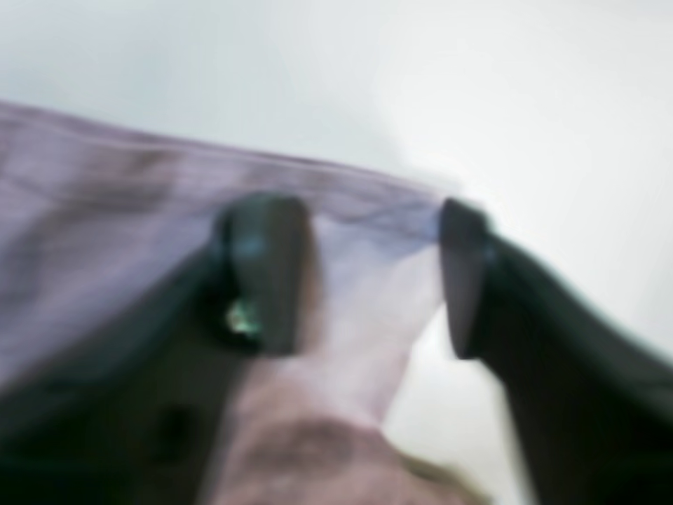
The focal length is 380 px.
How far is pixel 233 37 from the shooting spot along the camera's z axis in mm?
94

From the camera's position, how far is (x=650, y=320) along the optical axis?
0.154 m

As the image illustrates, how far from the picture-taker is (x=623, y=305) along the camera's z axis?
5.81 inches

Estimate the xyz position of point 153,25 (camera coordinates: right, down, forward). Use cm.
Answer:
(-4.1, -5.1, 9.0)

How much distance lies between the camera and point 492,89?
109 millimetres

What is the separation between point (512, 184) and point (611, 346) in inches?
2.89

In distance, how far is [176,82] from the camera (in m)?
0.095

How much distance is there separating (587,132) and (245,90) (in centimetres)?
10.7

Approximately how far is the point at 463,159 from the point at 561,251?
0.054 m

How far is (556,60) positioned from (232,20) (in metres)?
0.092

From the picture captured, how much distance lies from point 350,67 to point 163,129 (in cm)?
4.9

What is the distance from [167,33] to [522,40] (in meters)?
0.094

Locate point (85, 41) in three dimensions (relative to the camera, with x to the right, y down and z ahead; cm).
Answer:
(-5.5, -4.7, 9.0)

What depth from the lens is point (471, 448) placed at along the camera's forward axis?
15.8 centimetres

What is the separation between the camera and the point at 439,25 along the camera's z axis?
101mm

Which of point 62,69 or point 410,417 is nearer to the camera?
point 62,69

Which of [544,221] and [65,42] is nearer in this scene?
[65,42]

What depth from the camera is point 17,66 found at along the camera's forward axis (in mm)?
89

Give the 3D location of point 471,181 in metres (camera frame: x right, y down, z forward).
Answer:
(0.042, -0.022, 0.117)

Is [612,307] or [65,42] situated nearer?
[65,42]

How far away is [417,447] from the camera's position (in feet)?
0.500
